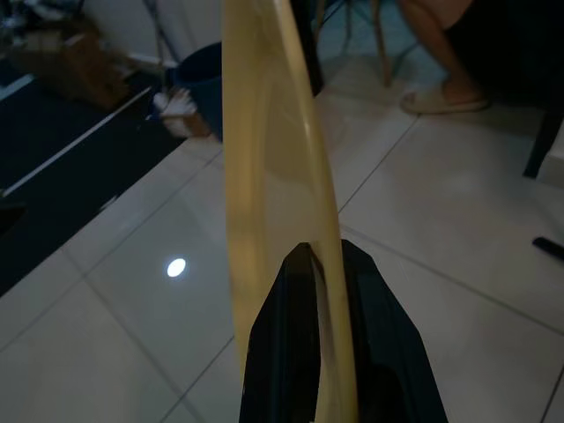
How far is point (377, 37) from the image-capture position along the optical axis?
1.23 m

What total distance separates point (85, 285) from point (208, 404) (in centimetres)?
56.6

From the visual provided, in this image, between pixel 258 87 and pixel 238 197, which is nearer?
pixel 258 87

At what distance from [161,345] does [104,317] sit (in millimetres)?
218

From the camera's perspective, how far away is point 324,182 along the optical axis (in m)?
0.07

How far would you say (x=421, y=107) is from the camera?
3.732ft

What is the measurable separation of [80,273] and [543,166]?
132.3cm

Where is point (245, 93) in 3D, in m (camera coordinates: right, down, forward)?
(-0.017, -0.052, 0.163)

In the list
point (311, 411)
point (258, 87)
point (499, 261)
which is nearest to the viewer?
point (311, 411)

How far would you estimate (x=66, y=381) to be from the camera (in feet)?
2.93

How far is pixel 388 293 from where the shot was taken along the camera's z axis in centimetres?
7.7

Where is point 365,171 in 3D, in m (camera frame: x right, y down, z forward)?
(0.243, -0.109, 1.066)

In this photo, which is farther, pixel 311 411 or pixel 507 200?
pixel 507 200

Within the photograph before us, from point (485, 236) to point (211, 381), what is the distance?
2.338 feet

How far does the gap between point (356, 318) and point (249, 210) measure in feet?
0.42

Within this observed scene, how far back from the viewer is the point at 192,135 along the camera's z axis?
1.44 metres

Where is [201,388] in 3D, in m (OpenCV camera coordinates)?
(-0.182, 0.401, 0.804)

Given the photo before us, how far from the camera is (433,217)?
901 mm

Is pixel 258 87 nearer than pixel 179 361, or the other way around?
pixel 258 87

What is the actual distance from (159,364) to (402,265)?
2.048ft

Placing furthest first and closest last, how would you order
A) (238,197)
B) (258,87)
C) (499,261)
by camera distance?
(499,261), (238,197), (258,87)

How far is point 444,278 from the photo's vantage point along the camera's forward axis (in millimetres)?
816

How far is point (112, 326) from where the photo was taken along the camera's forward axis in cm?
96.2
